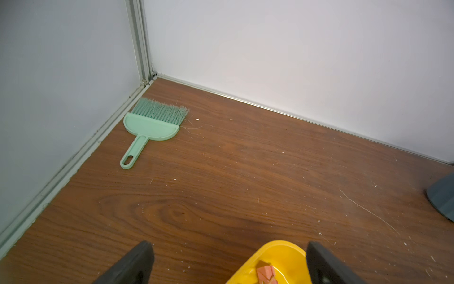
Which half of the picture would contain the mint-green hand brush at (152,125), right or left, after a flip that keeps the left and right edges where they are?
=> Left.
Suppose the pink clip at (265,273) leans over sideways onto the mint-green hand brush at (152,125). Which side of the pink clip at (265,273) should be propped, left or right, camera's view?
=> Left.
To make the mint-green hand brush at (152,125) as far from the camera as the pink clip at (265,273), which way would the mint-green hand brush at (152,125) need to move, away from the camera or toward the camera?
=> Toward the camera.
Is `depth(the pink clip at (265,273)) - depth(the mint-green hand brush at (152,125))` negative or positive?
=> Negative.
